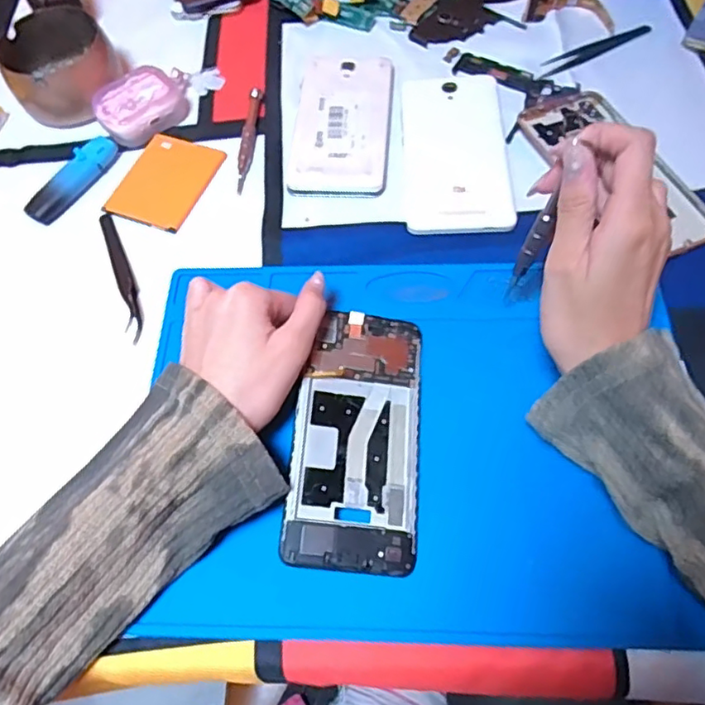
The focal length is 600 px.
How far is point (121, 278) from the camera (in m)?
0.402
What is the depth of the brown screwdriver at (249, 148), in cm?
46.4
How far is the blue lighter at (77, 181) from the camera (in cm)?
45.0
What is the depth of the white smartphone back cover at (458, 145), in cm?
44.2
